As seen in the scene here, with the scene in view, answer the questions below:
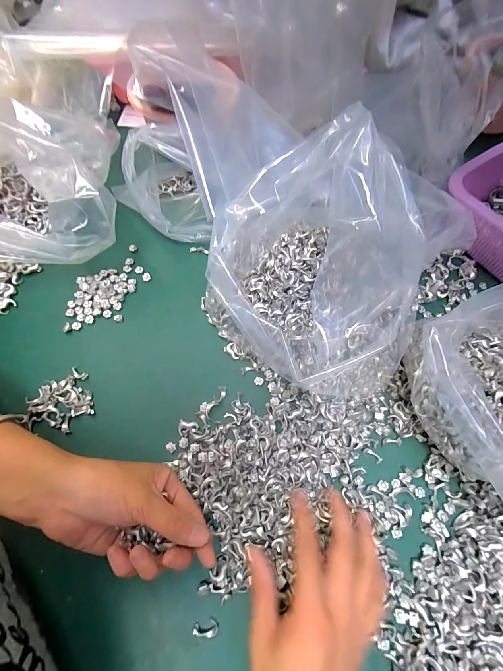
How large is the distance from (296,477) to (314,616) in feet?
0.327

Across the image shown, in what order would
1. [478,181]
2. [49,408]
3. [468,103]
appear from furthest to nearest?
[478,181] > [468,103] > [49,408]

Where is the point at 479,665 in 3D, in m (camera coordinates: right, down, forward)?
(0.167, 0.242, 0.228)

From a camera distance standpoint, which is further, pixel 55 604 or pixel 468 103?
pixel 468 103

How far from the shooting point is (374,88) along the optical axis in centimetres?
39.0

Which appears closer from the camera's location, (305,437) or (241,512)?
(241,512)

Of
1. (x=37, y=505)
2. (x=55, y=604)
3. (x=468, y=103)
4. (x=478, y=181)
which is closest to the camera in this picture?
(x=37, y=505)

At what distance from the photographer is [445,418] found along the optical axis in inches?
10.55

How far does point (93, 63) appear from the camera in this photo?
17.40 inches

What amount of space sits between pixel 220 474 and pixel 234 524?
0.043 metres

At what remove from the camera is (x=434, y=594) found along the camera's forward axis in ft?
0.834

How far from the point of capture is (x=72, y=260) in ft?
1.066

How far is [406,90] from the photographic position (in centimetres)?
37.5

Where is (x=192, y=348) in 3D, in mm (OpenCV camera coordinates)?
(-67, 14, 349)

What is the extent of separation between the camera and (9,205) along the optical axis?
404 mm

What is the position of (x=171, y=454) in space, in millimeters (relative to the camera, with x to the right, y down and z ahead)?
(-77, 114, 297)

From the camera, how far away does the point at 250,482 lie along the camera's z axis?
0.288 metres

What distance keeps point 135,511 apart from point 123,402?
133 mm

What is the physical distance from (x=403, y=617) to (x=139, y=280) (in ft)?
1.369

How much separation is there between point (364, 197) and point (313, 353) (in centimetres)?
16.2

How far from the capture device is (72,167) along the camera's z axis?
328mm

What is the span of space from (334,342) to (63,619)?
332mm

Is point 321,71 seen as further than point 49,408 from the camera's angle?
Yes
